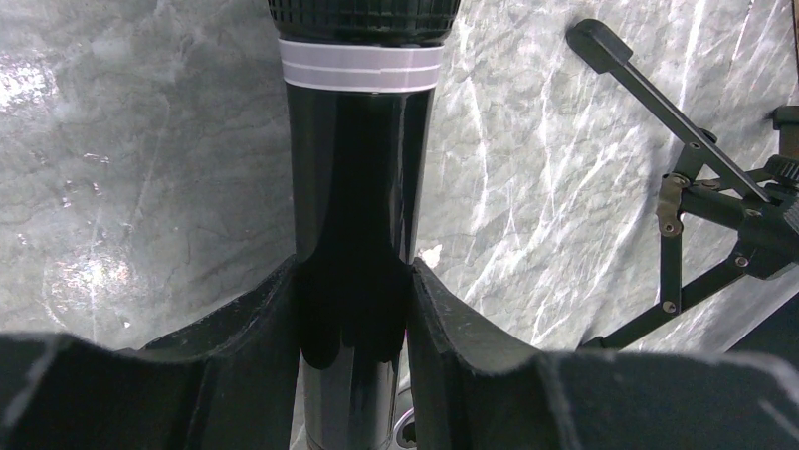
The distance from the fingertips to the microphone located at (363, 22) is 8 centimeters.
